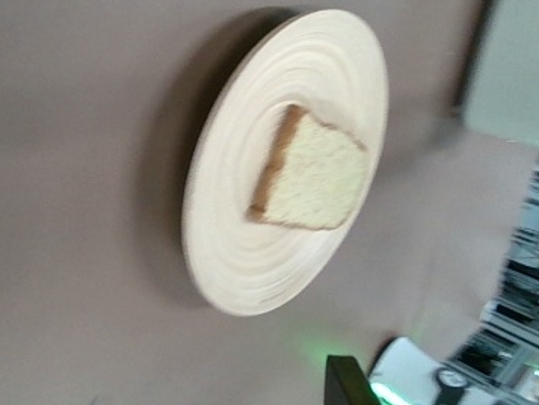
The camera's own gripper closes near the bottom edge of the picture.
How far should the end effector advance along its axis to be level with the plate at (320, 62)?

approx. 40.2 cm

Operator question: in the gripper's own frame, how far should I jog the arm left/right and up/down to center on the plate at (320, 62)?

right: 13.4 cm; up: 12.7 cm

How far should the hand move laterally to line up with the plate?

right: 13.4 cm

